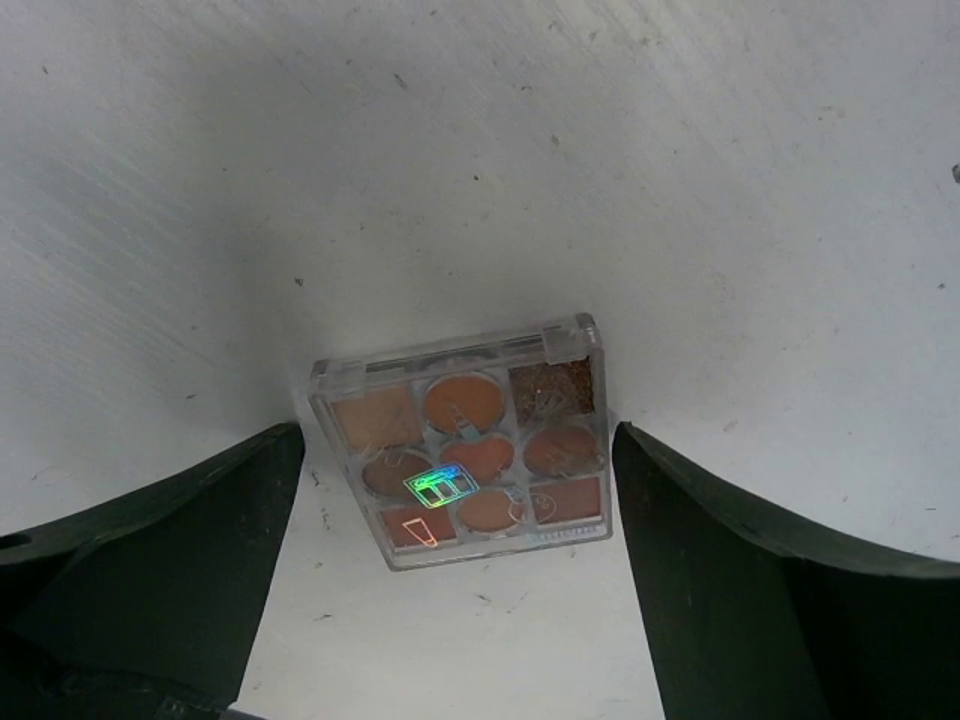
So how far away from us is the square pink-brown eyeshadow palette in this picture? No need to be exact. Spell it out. Fifteen centimetres.
